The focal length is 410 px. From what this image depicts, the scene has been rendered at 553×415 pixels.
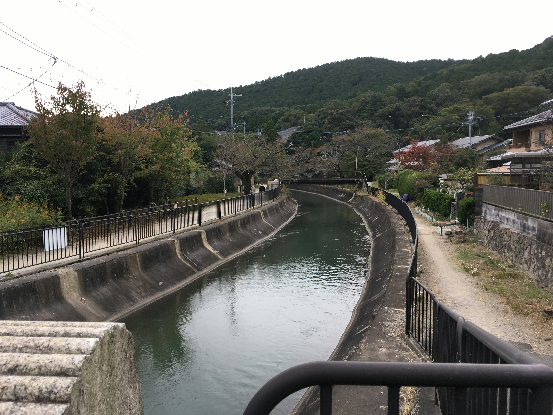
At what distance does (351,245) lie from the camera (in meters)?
23.1

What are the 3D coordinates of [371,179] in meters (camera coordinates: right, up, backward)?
(14.04, 4.07, -60.19)

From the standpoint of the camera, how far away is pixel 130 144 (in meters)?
18.5

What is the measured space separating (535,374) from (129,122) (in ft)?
65.1

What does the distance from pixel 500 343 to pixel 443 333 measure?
2.74 m

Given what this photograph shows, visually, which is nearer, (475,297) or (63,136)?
(475,297)

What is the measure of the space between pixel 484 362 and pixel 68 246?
11852 mm

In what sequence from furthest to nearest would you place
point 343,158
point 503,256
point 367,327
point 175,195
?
point 343,158, point 175,195, point 503,256, point 367,327

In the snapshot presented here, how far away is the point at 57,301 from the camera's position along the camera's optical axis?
9414mm

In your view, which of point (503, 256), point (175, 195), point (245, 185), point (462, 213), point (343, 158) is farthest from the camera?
point (343, 158)

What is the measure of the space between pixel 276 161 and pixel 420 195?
53.3 ft

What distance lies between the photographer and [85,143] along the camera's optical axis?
1466 cm

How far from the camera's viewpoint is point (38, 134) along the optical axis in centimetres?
1408

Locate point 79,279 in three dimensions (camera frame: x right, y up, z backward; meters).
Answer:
(-4.97, -1.83, -10.31)

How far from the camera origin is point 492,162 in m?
41.0

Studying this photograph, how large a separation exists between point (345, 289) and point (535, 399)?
13.0 m

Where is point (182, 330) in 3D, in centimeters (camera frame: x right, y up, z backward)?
(-243, -318, -1053)

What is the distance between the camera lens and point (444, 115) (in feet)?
228

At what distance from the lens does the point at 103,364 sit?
104 inches

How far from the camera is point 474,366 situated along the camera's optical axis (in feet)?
5.86

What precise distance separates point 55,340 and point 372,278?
13.9 m

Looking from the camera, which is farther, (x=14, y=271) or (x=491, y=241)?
(x=491, y=241)

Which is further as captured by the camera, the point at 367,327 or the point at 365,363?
the point at 367,327
